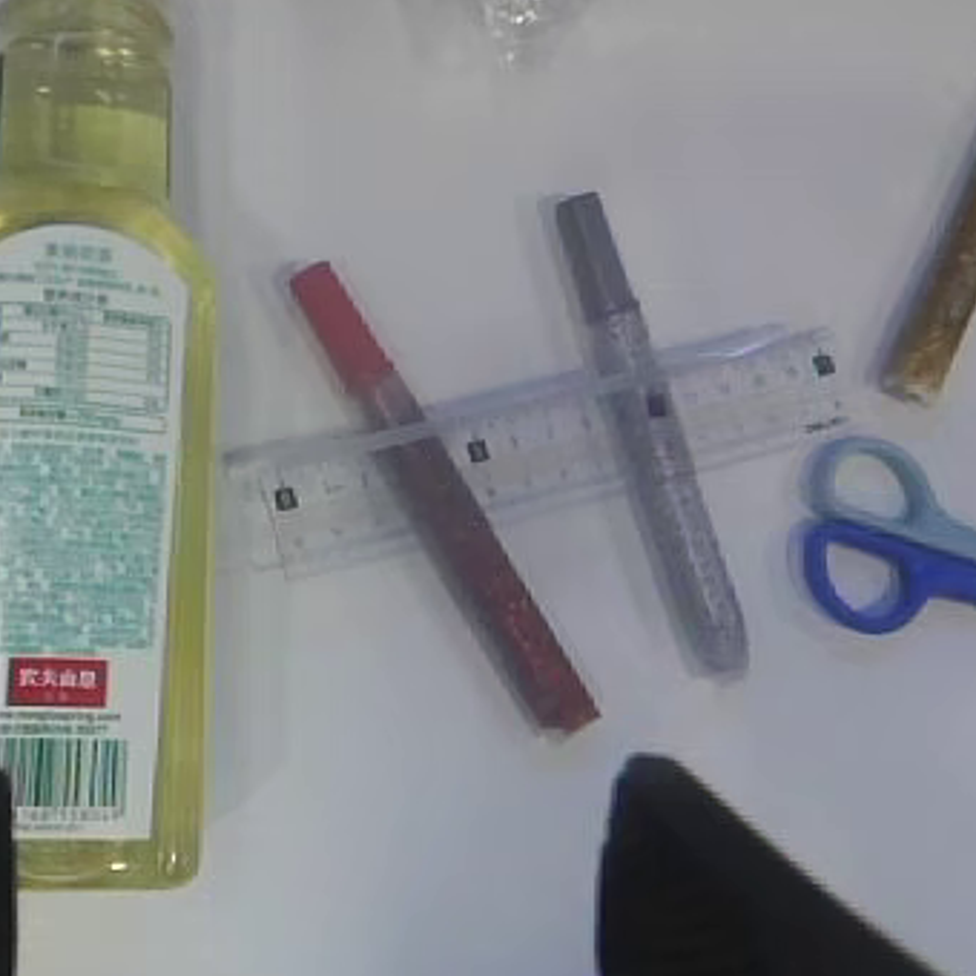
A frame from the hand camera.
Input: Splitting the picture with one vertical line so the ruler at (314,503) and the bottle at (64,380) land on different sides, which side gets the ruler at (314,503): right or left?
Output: right
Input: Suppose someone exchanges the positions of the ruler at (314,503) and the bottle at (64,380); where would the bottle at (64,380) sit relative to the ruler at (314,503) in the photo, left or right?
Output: right
